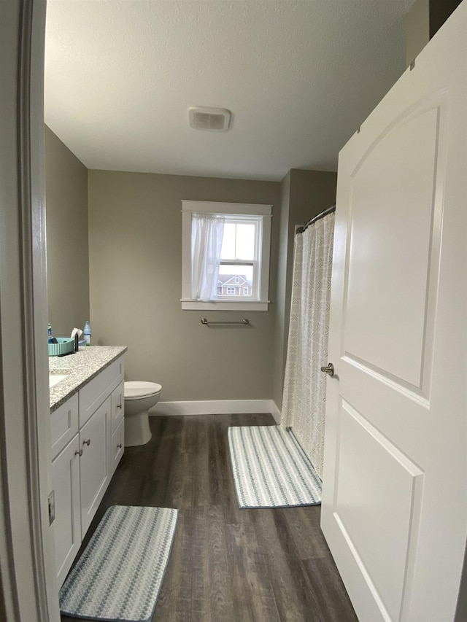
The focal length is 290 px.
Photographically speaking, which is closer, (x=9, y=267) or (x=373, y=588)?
(x=9, y=267)

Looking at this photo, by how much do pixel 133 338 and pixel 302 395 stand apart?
169cm

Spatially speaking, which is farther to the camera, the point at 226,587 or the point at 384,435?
the point at 226,587

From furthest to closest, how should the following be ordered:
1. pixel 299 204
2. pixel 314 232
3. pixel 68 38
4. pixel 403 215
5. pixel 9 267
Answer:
1. pixel 299 204
2. pixel 314 232
3. pixel 68 38
4. pixel 403 215
5. pixel 9 267

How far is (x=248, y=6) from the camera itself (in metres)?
1.13

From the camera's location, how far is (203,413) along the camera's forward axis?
3.06m

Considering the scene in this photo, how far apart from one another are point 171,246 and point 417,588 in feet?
9.01

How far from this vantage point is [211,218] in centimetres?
287

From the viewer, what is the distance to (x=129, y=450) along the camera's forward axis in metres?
2.37

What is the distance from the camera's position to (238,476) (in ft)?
6.75

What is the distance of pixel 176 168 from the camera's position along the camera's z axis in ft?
8.84

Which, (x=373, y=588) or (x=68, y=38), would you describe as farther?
(x=68, y=38)

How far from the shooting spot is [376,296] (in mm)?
1075

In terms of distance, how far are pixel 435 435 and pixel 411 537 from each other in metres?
0.36

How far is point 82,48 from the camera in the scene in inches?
52.6

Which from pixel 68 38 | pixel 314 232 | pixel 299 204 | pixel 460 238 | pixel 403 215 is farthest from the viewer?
pixel 299 204

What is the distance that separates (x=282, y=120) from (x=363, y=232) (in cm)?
116

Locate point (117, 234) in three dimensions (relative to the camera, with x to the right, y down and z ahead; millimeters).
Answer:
(-1115, -734, 2822)

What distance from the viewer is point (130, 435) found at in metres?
2.43

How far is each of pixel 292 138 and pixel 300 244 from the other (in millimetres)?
793

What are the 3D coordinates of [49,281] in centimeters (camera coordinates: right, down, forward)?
(-127, -20, 204)

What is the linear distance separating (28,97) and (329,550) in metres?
2.02

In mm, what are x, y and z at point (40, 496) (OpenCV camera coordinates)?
(-320, 307, 489)
